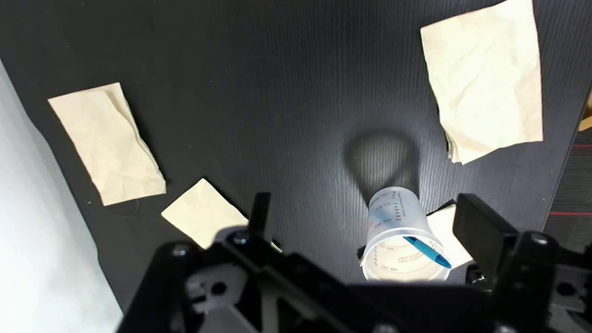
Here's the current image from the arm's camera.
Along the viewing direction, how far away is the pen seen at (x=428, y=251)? 37.1 cm
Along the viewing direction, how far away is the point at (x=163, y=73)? 41.8 cm
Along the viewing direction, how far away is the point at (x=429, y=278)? 38.8 cm
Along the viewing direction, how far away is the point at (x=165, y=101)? 43.7 cm
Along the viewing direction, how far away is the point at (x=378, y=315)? 7.4 cm
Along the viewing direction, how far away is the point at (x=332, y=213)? 48.7 cm
